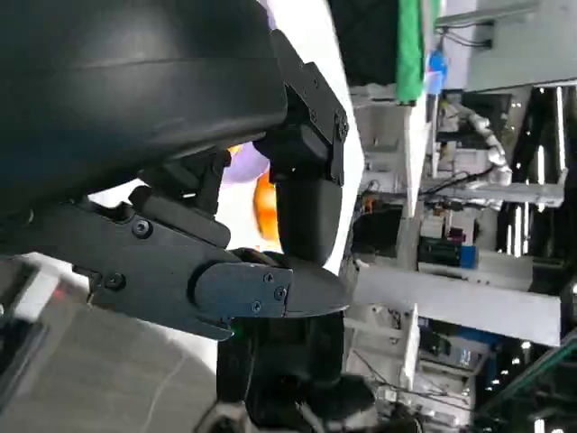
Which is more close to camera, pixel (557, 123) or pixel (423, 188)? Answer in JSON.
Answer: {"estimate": "pixel (423, 188)"}
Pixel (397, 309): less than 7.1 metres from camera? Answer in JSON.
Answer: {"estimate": true}
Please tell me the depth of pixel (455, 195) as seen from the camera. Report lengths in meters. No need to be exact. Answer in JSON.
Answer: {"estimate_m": 2.6}
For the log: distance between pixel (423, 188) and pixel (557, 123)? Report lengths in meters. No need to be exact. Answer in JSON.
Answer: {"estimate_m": 2.8}
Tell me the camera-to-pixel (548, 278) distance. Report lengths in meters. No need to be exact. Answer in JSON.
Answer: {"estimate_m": 4.4}
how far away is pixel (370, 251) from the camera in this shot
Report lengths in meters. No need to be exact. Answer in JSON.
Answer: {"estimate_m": 3.0}
